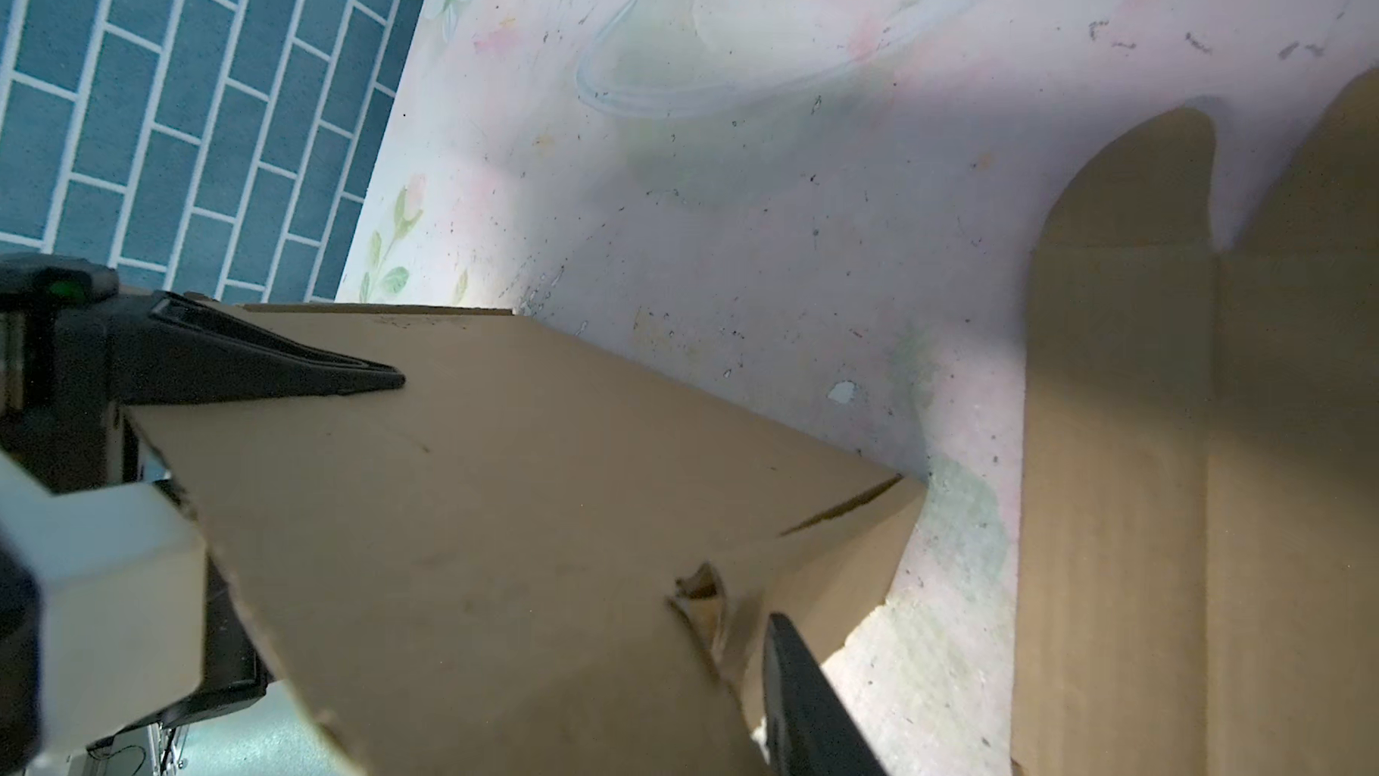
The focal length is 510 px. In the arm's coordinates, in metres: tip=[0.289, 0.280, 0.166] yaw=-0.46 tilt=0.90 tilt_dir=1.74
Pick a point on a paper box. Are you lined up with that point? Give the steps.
Paper box: at (1199, 607)
Going straight down, the gripper lands at: (880, 546)
Gap right in the image ≈ 0.094 m
Gap up in the image ≈ -0.010 m
Image right, in the arm's axes = (cos(yaw), sin(yaw)) = (cos(-0.46), sin(-0.46)) = (0.896, -0.444)
Image up, in the arm's axes = (-sin(yaw), cos(yaw)) = (0.444, 0.896)
Move = gap right * image right + gap up * image up = 0.094 * (0.896, -0.444) + (-0.010) * (0.444, 0.896) = (0.080, -0.051) m
Target = tip + move = (0.289, 0.280) + (0.080, -0.051) = (0.369, 0.229) m
Length of the move = sqrt(0.080^2 + (-0.051)^2) = 0.095 m
Lined up (within 0.02 m)? 0.095 >= 0.02, so no
